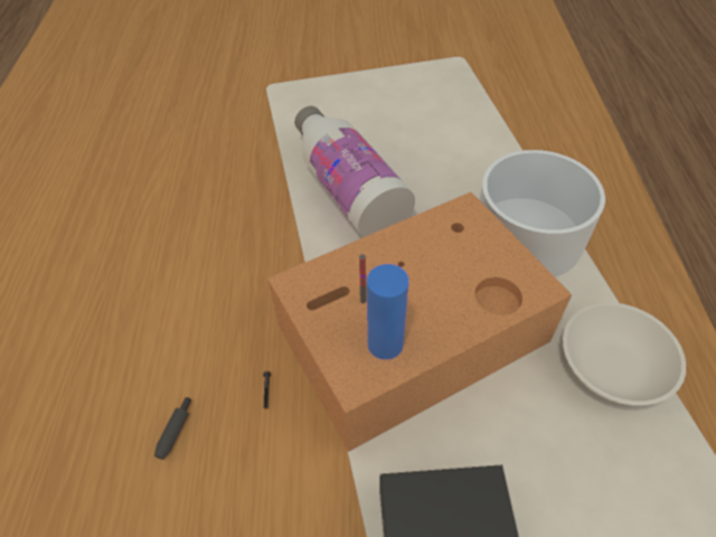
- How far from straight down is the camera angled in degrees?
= 39
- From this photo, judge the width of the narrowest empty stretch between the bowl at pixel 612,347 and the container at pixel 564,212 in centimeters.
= 4.8
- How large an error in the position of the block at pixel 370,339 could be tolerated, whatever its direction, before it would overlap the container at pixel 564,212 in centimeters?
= 0.6
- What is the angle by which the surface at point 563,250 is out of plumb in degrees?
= 1
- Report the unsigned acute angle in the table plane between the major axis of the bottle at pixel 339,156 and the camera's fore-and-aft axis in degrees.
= 28
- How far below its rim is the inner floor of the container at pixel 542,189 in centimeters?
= 5.5
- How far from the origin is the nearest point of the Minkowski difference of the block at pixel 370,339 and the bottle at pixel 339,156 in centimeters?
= 4.0
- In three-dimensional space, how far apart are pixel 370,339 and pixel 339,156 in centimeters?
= 21.0
